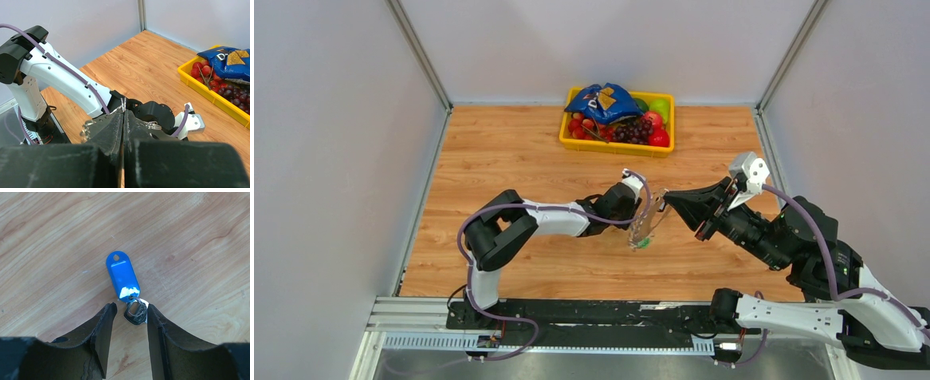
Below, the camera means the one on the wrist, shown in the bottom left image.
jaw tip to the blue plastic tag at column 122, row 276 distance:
0.03 metres.
